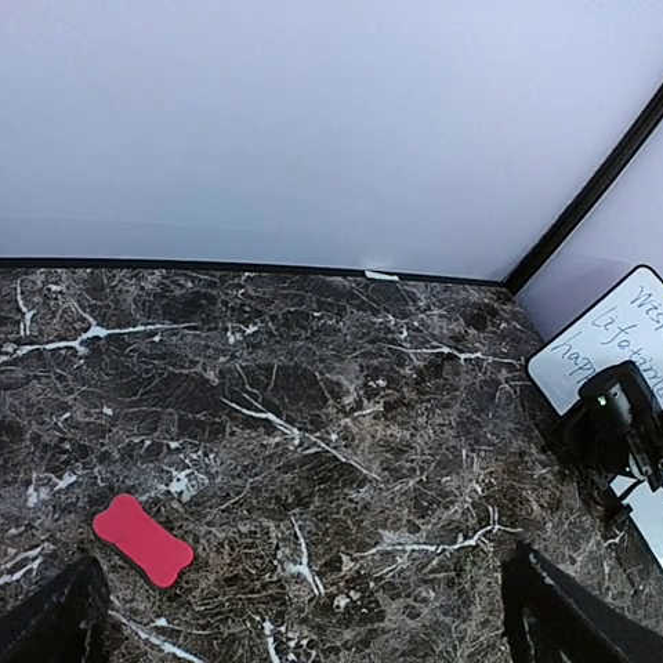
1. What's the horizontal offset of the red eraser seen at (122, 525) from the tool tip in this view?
Left by 12.4 centimeters.
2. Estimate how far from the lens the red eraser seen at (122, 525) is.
29.6 centimeters.
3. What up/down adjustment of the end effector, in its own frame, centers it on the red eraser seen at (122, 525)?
Down by 15.4 centimeters.
